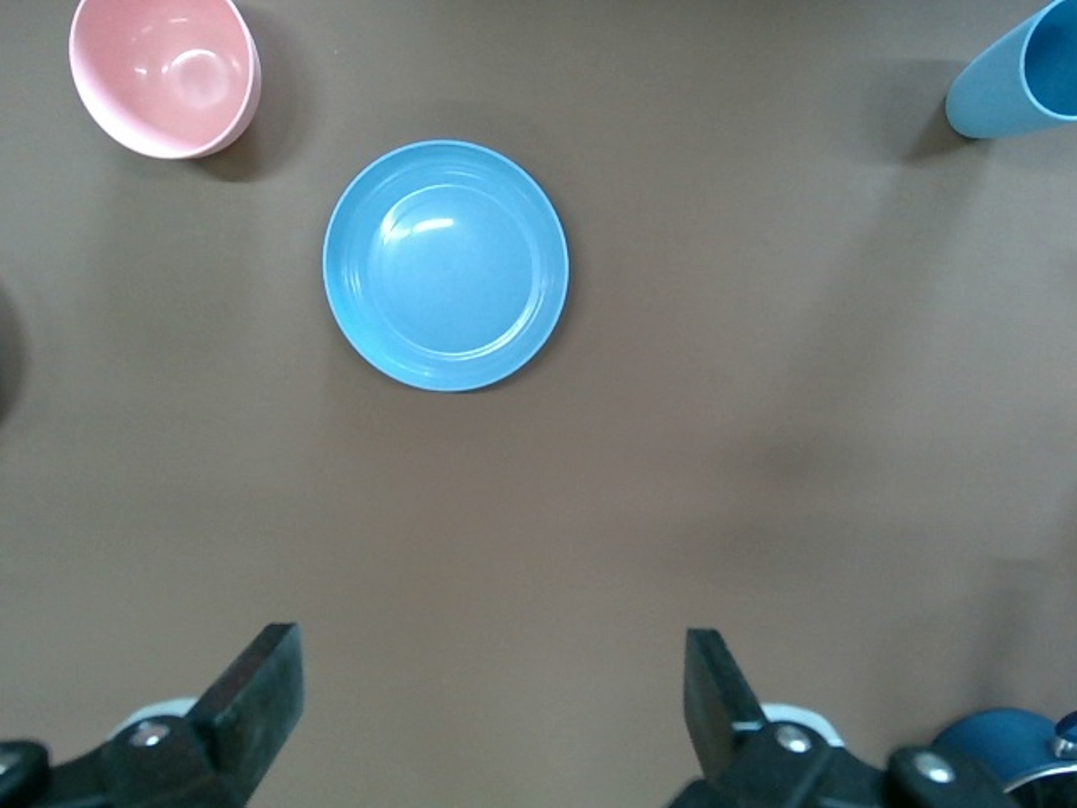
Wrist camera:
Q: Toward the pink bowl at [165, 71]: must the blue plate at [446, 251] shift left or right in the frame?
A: left
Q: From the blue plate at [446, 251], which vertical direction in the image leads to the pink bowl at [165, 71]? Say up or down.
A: up
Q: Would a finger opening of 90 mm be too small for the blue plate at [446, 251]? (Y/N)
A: Y
